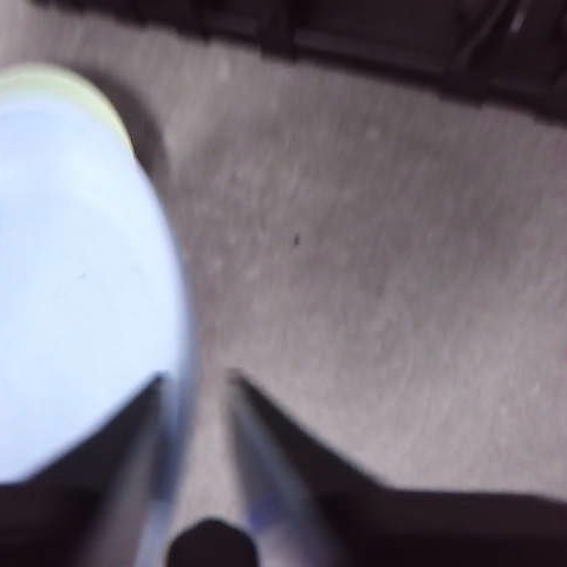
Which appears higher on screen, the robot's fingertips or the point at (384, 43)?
The point at (384, 43) is higher in the frame.
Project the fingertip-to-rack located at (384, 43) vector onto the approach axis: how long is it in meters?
0.223 m from the fingertips.
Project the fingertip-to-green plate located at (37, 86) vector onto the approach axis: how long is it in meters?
0.289 m from the fingertips.
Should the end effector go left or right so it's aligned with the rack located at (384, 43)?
Hmm, right.
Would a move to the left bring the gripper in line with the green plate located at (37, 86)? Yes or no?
Yes
